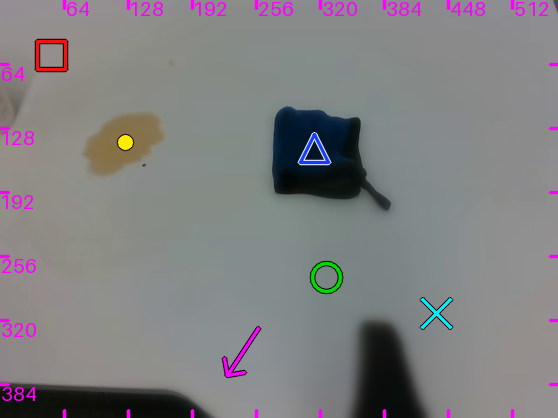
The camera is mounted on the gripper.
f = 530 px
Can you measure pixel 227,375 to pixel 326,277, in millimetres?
131
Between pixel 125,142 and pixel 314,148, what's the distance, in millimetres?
219
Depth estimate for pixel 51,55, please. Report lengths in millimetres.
701
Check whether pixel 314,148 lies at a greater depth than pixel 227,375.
Yes.
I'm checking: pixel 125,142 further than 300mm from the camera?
Yes.
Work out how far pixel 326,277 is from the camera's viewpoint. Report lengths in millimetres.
515
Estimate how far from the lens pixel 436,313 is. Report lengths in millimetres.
493
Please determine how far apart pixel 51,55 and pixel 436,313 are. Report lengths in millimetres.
573
